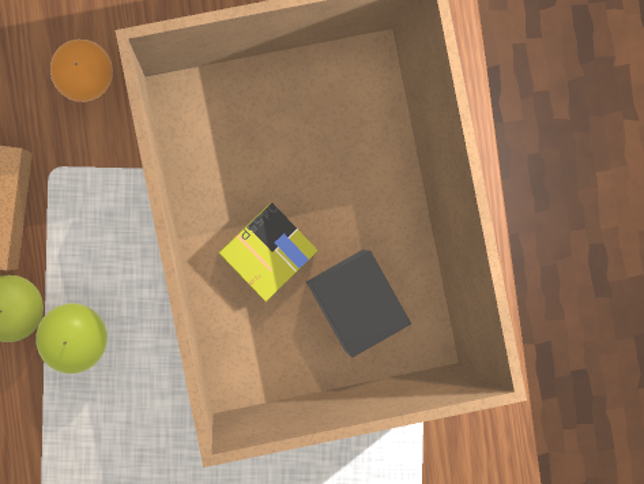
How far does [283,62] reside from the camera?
0.877 m

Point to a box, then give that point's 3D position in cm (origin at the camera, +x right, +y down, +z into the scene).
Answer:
[268,251], at (-5.8, 1.0, 84.9)

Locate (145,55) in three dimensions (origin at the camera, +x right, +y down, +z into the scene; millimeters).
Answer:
(-174, -184, 762)

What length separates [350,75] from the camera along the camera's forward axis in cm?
88.7

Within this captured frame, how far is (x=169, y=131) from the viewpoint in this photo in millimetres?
860

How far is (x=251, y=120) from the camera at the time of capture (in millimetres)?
872

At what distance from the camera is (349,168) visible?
2.910 feet

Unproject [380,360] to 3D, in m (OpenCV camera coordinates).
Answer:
(0.064, 0.132, 0.892)

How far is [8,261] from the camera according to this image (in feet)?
2.620

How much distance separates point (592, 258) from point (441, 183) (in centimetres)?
115.9

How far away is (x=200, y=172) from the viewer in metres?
0.865

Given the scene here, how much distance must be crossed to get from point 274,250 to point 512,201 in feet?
3.654

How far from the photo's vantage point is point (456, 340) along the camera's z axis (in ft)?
2.927

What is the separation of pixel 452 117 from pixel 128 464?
0.505 m
